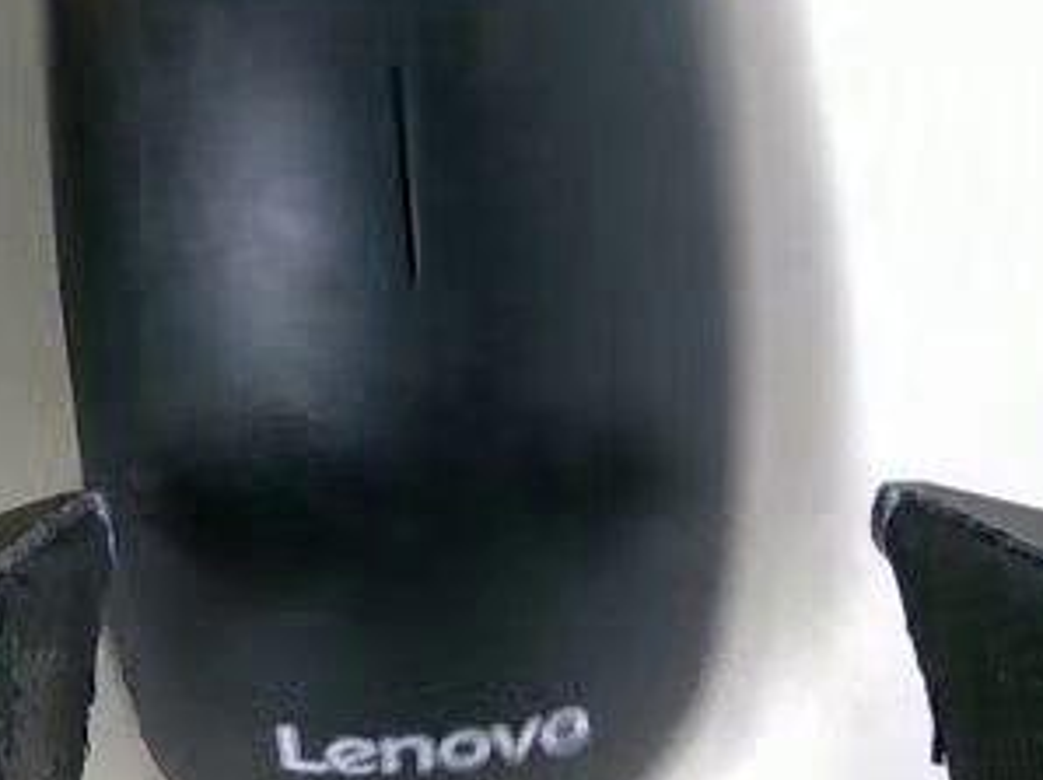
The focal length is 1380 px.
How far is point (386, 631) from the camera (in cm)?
11.1
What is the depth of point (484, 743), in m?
0.11
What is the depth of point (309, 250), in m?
0.11
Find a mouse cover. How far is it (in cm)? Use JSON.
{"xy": [383, 218], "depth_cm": 10.9}
